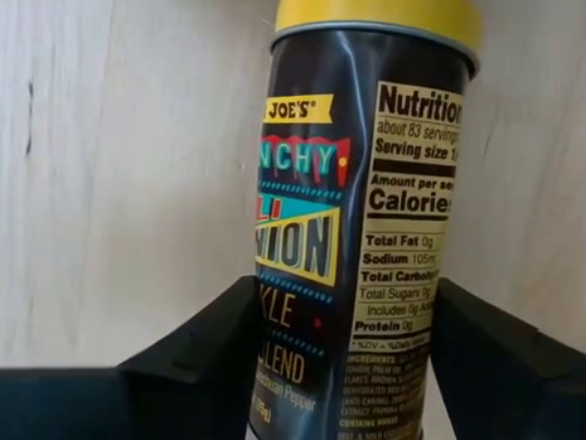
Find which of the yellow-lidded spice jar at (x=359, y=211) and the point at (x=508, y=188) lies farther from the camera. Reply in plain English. Between the yellow-lidded spice jar at (x=359, y=211) and the point at (x=508, y=188), the greater distance from the camera belongs to the point at (x=508, y=188).
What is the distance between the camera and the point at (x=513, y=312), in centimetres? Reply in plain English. The point at (x=513, y=312) has a depth from the camera of 13 cm.
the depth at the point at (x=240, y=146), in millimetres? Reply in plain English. The point at (x=240, y=146) is at a depth of 117 mm.
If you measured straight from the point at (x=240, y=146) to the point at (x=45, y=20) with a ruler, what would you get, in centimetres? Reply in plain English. In the real scene, the point at (x=240, y=146) and the point at (x=45, y=20) are separated by 6 cm, point to point.
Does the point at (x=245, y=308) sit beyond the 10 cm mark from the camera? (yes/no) no
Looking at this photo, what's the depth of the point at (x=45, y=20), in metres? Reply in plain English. Measured from the camera, the point at (x=45, y=20) is 0.11 m away.
